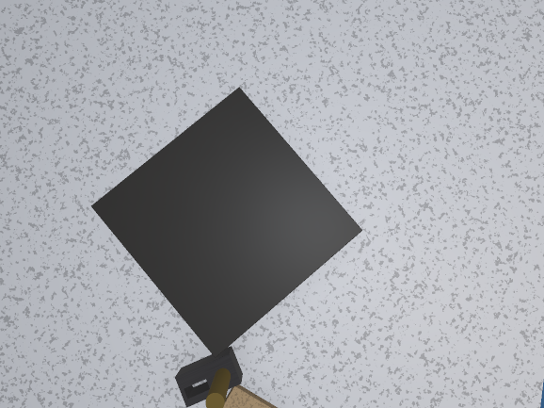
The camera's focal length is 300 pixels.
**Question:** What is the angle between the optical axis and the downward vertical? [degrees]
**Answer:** 8°

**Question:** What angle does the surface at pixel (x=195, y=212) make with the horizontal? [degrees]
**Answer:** 0°

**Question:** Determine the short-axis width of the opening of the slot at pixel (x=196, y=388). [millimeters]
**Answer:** 14mm

